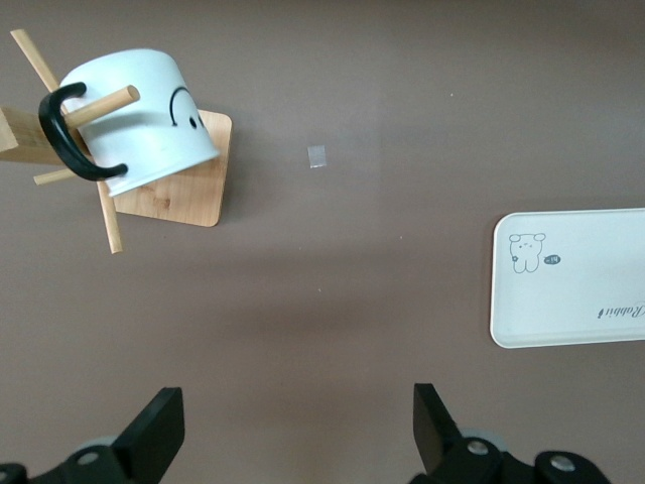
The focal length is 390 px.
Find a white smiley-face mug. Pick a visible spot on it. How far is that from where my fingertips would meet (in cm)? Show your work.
Where the fingertips would meet: pixel (301, 394), depth ≈ 16.4 cm
White smiley-face mug: pixel (153, 138), depth ≈ 27.4 cm
Forward = object depth - fingertip depth = 27.4 - 16.4 = 11.0 cm
Right of the fingertips ≈ -11.1 cm
Down from the fingertips ≈ -13.8 cm
Total distance = sqrt(forward^2 + right^2 + down^2) = sqrt(11.0^2 + (-11.1)^2 + (-13.8)^2) = 20.8 cm
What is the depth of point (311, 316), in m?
0.604
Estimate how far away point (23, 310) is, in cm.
57.1
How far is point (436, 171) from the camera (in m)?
0.584
